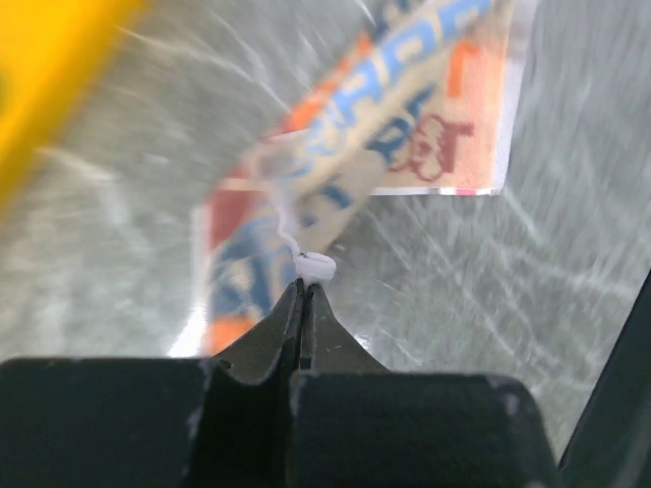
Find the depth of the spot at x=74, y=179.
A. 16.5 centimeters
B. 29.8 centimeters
B
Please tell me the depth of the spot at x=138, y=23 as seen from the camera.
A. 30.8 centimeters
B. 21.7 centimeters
A
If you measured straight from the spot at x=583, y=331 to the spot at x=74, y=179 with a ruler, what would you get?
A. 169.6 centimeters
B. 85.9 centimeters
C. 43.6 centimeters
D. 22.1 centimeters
C
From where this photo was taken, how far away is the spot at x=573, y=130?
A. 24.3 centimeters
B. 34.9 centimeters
B
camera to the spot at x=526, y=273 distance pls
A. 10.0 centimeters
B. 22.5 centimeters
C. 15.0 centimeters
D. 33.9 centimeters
D
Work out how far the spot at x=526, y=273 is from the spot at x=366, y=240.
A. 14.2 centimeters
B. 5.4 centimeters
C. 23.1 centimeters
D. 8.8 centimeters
A
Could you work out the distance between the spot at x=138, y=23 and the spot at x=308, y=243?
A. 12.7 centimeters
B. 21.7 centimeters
B
